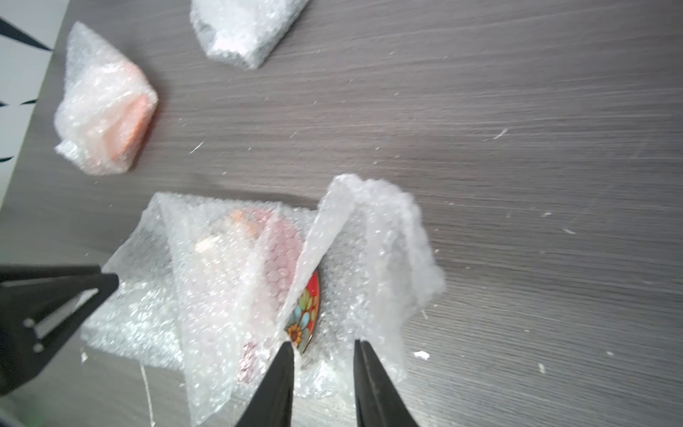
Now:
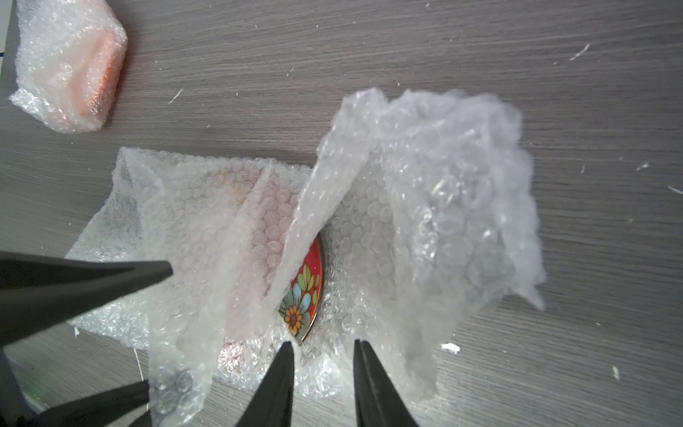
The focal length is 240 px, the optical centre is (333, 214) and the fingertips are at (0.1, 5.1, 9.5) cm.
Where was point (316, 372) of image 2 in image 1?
[315, 375]
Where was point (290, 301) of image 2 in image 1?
[292, 320]
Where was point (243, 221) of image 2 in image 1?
[258, 253]
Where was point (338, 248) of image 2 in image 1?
[332, 274]
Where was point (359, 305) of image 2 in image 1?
[350, 318]
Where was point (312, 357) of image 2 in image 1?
[311, 365]
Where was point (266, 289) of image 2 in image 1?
[278, 305]
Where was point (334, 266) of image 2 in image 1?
[329, 289]
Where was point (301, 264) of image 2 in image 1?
[304, 286]
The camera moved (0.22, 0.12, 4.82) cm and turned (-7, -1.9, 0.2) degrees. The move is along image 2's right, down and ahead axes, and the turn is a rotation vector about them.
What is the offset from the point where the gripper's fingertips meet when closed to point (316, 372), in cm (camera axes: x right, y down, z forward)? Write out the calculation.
In image 1: (315, 375)
Lens distortion: small
Without the rotation = (315, 375) rotated by (7, 1.9, -0.2) degrees = (324, 335)
Disparity in y = 335 - 372 = -37 px
Pixels from centre = 335 - 214 = 121 px
Depth = (focal length * move down - pixels from centre * move ahead) / disparity = (240 * 0.12 - 121 * 4.82) / (-37) = (28.8 - 583.22) / (-37) = -554.42 / (-37) = 15.0 cm
Right of the camera ~ -1.0 cm
Down from the camera ~ 9.2 cm
Offset = (right, down, depth) - fingertips = (-1.0, 9.2, 15.0) - (0.1, 5.1, 9.5) = (-1.1, 4.1, 5.5) cm
Between the fingers? no
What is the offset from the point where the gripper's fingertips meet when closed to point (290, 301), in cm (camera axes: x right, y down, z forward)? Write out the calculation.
In image 1: (292, 320)
Lens distortion: small, but non-square pixels can throw off triangulation
Depth ~ 15.2 cm
Right of the camera ~ -2.7 cm
Down from the camera ~ 5.2 cm
Offset = (right, down, depth) - fingertips = (-2.7, 5.2, 15.2) - (0.1, 5.1, 9.5) = (-2.8, 0.1, 5.7) cm
Between the fingers? no
